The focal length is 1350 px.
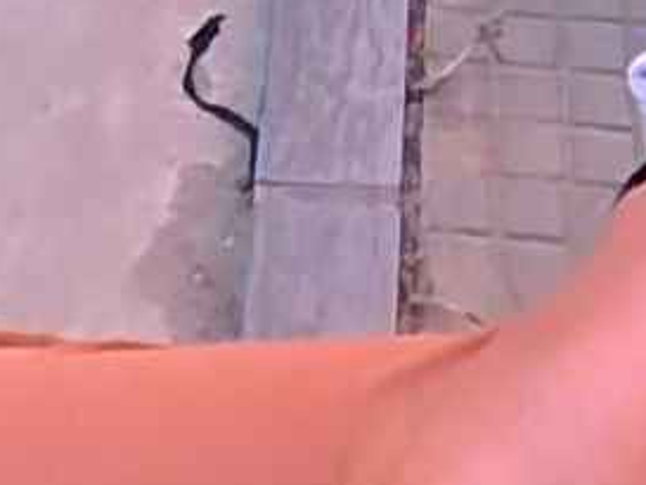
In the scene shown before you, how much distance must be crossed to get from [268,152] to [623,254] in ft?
2.326

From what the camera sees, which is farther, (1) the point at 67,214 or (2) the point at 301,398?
(1) the point at 67,214

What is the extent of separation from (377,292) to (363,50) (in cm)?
21.0

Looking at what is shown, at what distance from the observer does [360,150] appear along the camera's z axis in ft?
3.156

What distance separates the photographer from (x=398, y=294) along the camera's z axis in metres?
0.914

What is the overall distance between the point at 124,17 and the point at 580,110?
0.433m

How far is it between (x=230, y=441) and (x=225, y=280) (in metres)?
0.685

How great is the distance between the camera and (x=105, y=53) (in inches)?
46.35

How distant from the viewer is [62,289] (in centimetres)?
104.8

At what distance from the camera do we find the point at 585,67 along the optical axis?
1.028 metres

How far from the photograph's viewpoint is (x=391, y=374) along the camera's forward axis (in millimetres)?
395

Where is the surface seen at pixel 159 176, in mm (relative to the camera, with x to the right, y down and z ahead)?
(-135, -54, 1112)

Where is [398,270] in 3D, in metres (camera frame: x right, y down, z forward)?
(0.050, 0.018, 0.920)

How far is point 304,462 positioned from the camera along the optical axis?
1.237 ft

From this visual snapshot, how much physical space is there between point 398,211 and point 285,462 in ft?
1.873

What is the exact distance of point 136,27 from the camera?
1203 millimetres

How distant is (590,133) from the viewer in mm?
999

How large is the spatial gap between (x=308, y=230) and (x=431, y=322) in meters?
0.102

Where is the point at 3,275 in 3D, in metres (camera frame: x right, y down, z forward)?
(-0.252, 0.027, 1.059)
